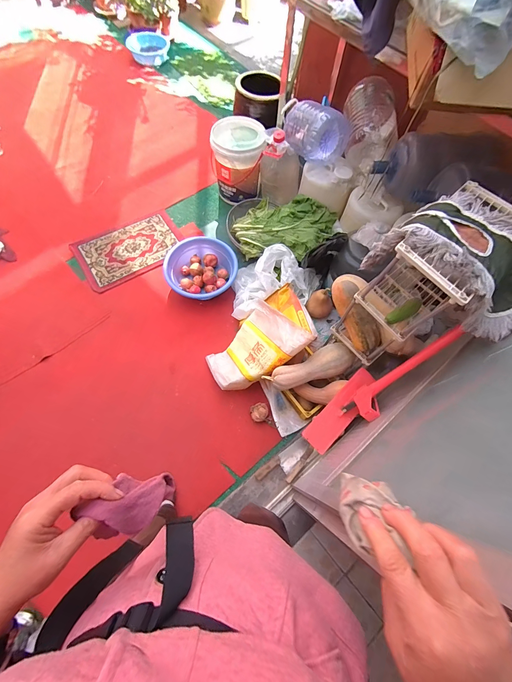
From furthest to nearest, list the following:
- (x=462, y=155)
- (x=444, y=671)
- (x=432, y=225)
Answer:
1. (x=462, y=155)
2. (x=432, y=225)
3. (x=444, y=671)

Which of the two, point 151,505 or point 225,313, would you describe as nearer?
point 151,505

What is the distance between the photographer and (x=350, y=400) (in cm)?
119.3

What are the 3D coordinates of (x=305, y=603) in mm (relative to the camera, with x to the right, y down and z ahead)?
(57, 302, 330)

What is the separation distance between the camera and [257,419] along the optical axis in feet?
4.534

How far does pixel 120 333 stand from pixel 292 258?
1.051 m

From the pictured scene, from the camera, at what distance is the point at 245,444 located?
1385mm

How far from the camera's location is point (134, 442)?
4.758 ft

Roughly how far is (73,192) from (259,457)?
2204mm

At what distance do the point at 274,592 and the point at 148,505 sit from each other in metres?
0.173

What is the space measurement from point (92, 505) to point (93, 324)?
1543mm

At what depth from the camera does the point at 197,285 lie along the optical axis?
167.6cm

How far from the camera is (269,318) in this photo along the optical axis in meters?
1.406

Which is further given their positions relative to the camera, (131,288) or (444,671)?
(131,288)

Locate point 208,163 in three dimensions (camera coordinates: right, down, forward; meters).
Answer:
(-0.369, -1.388, 2.241)

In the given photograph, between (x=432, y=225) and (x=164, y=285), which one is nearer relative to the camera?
(x=432, y=225)

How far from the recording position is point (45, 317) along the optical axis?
161.3cm

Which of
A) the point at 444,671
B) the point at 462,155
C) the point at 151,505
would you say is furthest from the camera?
the point at 462,155

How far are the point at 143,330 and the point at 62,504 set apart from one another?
1.420m

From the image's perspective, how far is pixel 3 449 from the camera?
4.954 feet

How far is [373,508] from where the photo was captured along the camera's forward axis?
0.256 m

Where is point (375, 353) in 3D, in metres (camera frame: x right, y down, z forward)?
(0.504, 0.053, 1.212)

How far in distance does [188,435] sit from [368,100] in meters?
2.047
